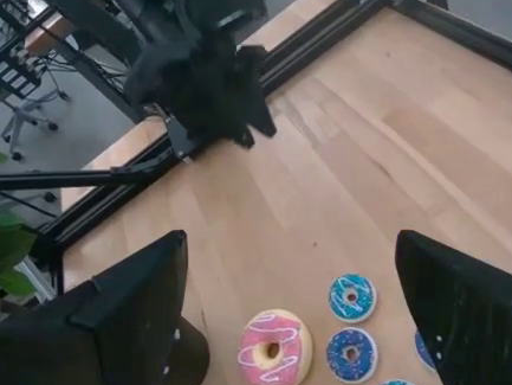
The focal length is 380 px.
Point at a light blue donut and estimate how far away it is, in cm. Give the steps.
Pixel: (352, 292)
Edges: (352, 274), (352, 322)
Size in pixels = 322 - 274 = 48 px
Physical size ≈ 4.9 cm
Distance = focal length × physical size / size in pixels = 380 × 4.9 / 48 = 38.8 cm
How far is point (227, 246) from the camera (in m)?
0.53
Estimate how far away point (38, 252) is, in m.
0.69
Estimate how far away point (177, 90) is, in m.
0.32
